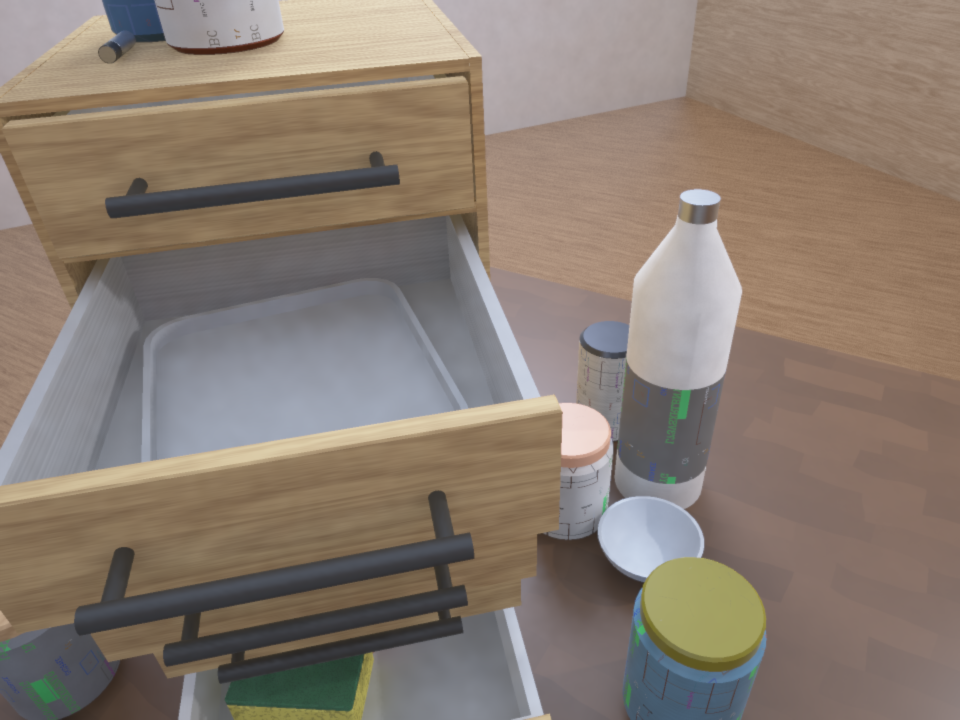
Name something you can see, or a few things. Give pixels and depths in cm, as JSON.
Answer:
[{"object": "bottle", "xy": [677, 357], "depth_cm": 58.3}, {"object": "bowl", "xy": [647, 535], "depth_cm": 66.6}]

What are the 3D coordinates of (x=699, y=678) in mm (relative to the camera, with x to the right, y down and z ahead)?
(139, 202, 444)

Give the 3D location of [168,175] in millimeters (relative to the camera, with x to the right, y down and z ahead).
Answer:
(-174, -103, 391)

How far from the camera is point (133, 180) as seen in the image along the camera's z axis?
0.388 m

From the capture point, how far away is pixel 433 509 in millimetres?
300

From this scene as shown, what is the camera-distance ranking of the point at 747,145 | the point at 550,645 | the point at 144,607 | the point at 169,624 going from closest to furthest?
the point at 144,607, the point at 169,624, the point at 550,645, the point at 747,145

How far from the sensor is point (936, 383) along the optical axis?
83.4 cm

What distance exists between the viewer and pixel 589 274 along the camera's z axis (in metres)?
2.706

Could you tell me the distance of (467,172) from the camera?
42.5 centimetres

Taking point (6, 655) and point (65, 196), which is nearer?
point (65, 196)

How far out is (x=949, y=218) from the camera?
9.698 feet

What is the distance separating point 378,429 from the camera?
290 millimetres

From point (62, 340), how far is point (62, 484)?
0.140 m

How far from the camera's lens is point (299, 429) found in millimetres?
401

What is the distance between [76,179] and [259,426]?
0.167 meters

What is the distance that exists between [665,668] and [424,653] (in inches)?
8.14

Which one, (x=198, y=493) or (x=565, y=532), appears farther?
(x=565, y=532)

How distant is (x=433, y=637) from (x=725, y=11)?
14.442 ft
